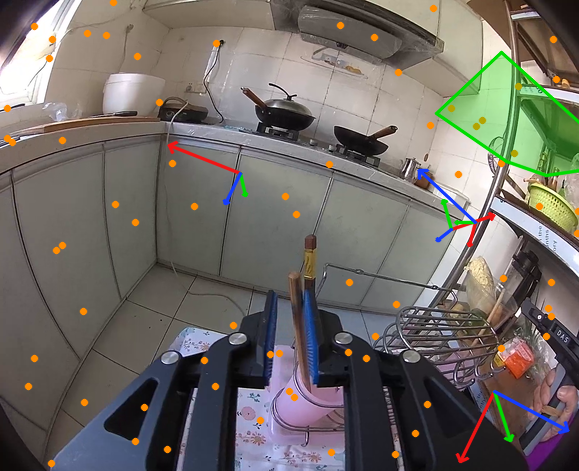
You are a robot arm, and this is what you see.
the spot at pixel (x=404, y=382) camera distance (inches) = 2
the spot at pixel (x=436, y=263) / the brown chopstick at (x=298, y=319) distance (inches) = 50
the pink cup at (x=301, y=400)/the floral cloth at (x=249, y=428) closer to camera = pink cup
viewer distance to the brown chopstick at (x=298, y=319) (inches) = 5
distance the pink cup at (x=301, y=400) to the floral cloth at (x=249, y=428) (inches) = 6
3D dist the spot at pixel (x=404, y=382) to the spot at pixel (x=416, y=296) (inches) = 55
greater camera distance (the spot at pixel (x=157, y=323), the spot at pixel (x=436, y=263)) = spot at pixel (x=436, y=263)
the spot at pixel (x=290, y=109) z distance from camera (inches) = 37
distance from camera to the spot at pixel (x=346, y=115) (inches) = 49
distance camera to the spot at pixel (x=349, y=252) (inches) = 41
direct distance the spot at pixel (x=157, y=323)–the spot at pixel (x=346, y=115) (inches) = 62
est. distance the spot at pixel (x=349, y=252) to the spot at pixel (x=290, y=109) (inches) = 30
